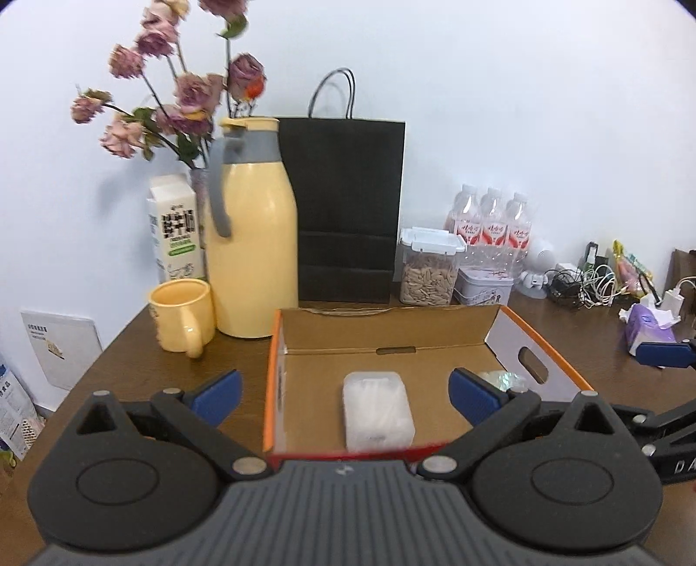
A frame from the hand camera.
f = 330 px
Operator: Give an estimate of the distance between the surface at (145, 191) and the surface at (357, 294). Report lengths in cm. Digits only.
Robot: 52.9
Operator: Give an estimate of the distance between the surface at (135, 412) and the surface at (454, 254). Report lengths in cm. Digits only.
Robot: 53.5
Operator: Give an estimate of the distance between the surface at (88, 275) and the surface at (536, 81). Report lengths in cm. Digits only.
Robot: 122.0
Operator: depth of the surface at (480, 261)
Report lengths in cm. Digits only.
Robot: 63.9
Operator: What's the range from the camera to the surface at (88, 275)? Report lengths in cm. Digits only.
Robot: 68.2
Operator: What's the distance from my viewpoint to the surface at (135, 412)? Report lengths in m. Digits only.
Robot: 0.077
